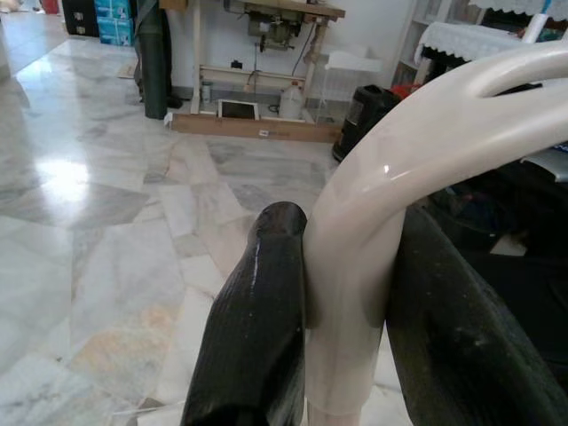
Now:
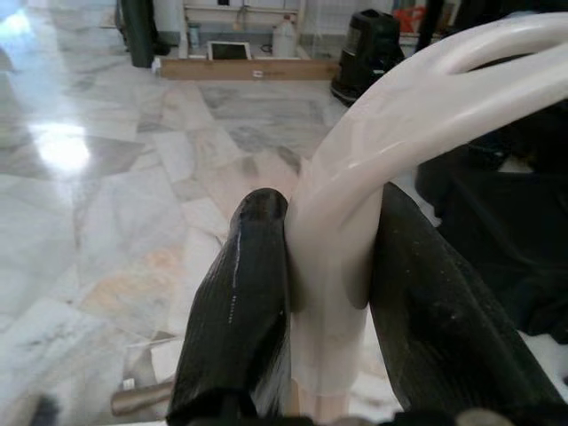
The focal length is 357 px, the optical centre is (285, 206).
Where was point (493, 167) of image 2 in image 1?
[488, 248]
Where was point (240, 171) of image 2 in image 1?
[241, 230]
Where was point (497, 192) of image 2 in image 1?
[490, 274]
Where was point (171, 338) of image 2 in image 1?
[159, 407]
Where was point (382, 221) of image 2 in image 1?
on the gripper
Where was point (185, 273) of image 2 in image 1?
[178, 335]
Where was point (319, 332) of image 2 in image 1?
on the gripper
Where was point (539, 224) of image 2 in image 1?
[530, 311]
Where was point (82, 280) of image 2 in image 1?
[74, 336]
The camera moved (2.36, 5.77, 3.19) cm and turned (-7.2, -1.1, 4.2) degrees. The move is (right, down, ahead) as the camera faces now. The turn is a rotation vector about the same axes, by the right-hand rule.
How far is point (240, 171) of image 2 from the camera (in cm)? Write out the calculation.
Match in image 1: (241, 230)
Lens distortion: small
Without the rotation = (241, 230) rotated by (7.2, 1.1, -4.2) degrees = (248, 188)
Shift in y = 188 - 171 = 17 px
Pixels from centre = 188 - 206 = -18 px
Depth = (focal length × move down - pixels from centre × move ahead) / shift = (357 × 5.77 - (-18) × 3.19) / 17 = (2059.89 - (-57.42)) / 17 = 2117.31 / 17 = 124.5 cm
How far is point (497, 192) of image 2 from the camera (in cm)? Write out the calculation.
Match in image 1: (490, 274)
Lens distortion: small
Without the rotation = (490, 274) rotated by (7.2, 1.1, -4.2) degrees = (499, 214)
Shift in y = 214 - 192 = 22 px
Pixels from centre = 214 - 206 = 8 px
Depth = (focal length × move down - pixels from centre × move ahead) / shift = (357 × 5.77 - 8 × 3.19) / 22 = (2059.89 - 25.52) / 22 = 2034.37 / 22 = 92.5 cm
